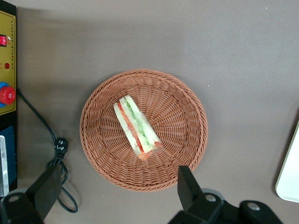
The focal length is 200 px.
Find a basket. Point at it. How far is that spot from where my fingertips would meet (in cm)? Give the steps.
Where the fingertips would meet: at (120, 168), depth ≈ 16.3 cm
Basket: at (185, 107), depth ≈ 47.0 cm
Ahead = object depth − fingertip depth = 47.0 − 16.3 = 30.7 cm
Right of the fingertips ≈ 13.1 cm
Down from the fingertips ≈ -4.5 cm
Total distance = √(ahead² + right² + down²) = √(30.7² + 13.1² + (-4.5)²) = 33.7 cm
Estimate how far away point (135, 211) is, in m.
0.56
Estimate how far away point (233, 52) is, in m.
0.46
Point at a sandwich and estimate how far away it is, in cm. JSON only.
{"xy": [135, 127], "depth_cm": 41.7}
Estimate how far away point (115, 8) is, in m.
0.47
